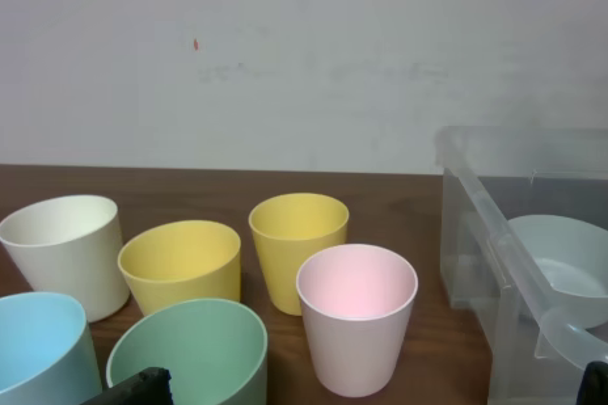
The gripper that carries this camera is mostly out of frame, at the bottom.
**Question:** With respect to the gripper, is the mint cup near x=202, y=340 located on the left or on the right?
**Answer:** left

**Question:** How far ahead of your fingertips is the mint cup near x=202, y=340, counting only the way the gripper faces?
**Answer:** roughly 12.9 centimetres

**Question:** Teleop check — nudging the hand 40 centimetres forward, would it still be short of the pink cup near x=357, y=277?
**Answer:** no

**Question:** State the lateral offset of the pink cup near x=357, y=277 with respect to the gripper tips.
**Answer:** left by 0.7 centimetres

